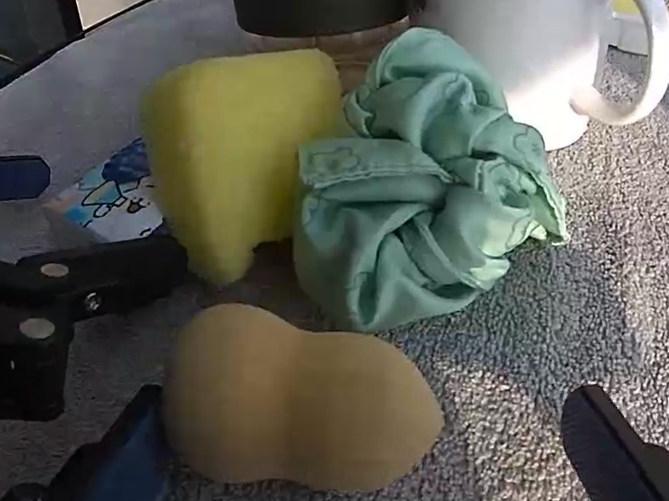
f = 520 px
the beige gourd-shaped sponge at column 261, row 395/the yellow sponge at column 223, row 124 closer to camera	beige gourd-shaped sponge
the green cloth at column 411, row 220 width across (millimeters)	70
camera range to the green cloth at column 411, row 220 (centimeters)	12.6
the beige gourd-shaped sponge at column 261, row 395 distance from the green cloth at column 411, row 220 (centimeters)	5.6
